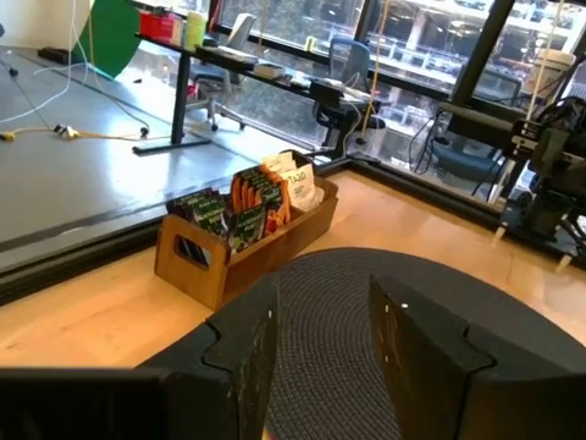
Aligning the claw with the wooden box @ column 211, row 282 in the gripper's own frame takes 3.1 inches to the left and 4.2 inches down.
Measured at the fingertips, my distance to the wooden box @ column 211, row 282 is 9.6 inches.
